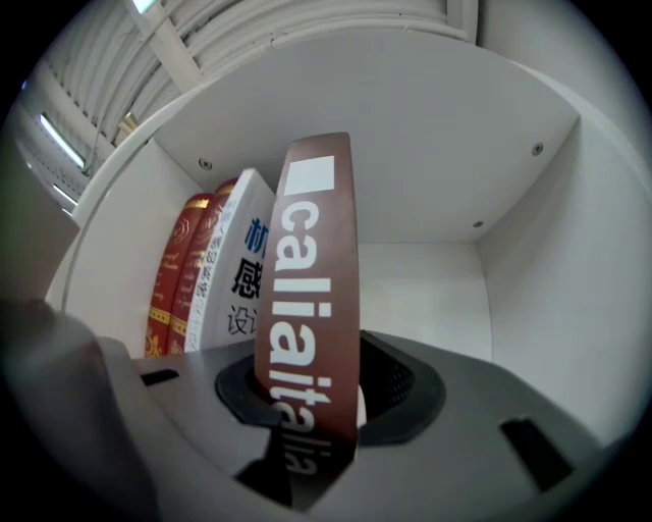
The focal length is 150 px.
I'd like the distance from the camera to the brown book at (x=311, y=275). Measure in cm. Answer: 6 centimeters
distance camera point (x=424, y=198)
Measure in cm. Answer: 14 centimeters
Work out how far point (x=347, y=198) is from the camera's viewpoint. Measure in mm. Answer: 71 millimeters
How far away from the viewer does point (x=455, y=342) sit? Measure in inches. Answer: 6 inches
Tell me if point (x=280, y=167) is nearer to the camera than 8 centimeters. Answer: no
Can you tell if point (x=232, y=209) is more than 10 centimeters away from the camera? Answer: no
